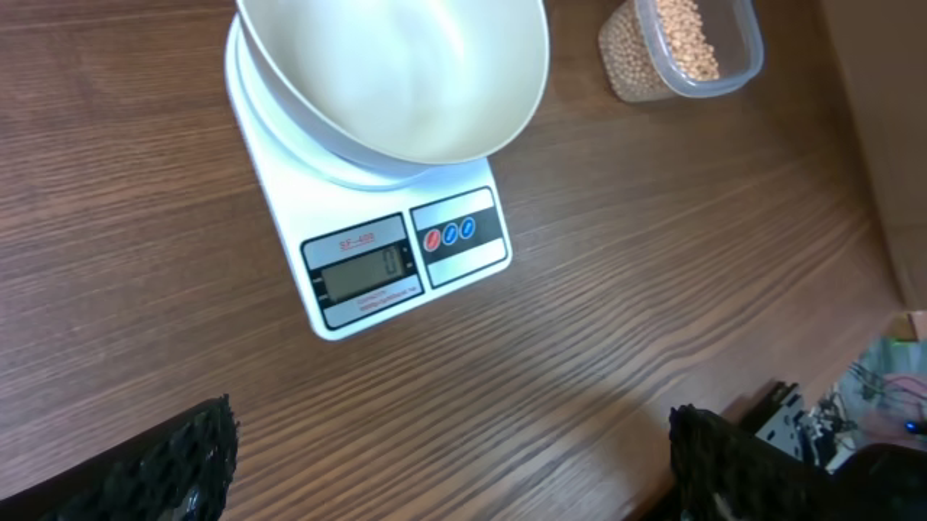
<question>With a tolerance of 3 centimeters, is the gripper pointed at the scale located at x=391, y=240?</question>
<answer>no</answer>
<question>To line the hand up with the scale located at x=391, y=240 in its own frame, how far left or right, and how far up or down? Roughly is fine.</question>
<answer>4 centimeters left, 5 centimeters down</answer>
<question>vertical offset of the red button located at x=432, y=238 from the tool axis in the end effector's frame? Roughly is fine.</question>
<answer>5 centimeters down</answer>
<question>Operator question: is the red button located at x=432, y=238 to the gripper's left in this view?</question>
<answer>yes</answer>
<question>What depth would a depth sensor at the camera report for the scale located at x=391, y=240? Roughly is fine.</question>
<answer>29 centimeters</answer>
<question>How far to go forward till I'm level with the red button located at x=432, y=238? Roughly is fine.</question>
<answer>21 centimeters</answer>
